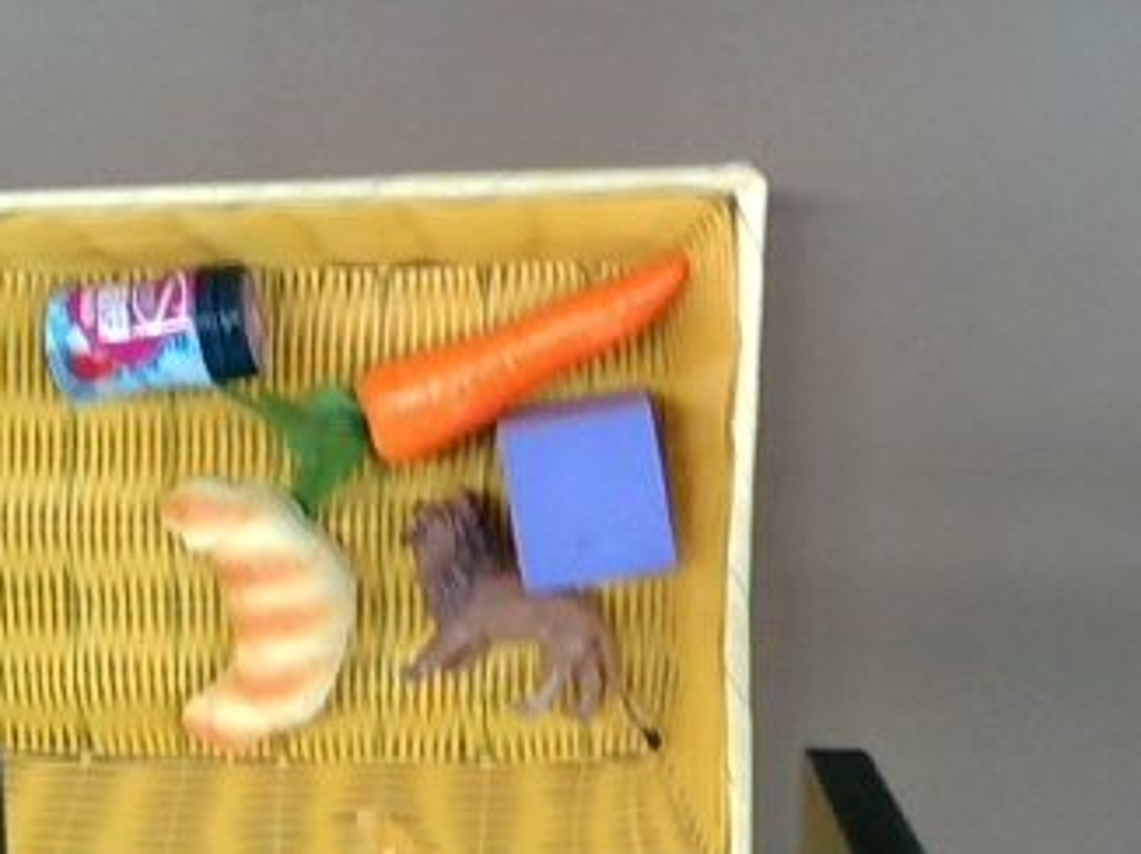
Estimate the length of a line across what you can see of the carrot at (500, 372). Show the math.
Actual size ≈ 12.0 cm
Edge pixels: (368, 423), (659, 311)
Apparent size = √((659 - 368)² + (423 - 311)²) = 312 px
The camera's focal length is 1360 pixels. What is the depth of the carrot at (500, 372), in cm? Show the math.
Depth = focal length × actual size / apparent size = 1360 × 12.0 / 312 = 52.3 cm
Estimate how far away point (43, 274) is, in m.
0.568
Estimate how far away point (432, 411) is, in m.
0.524
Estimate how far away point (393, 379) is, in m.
0.527
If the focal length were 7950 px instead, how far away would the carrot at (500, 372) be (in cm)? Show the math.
Depth = focal length × actual size / apparent size = 7950 × 12.0 / 312 = 305.8 cm
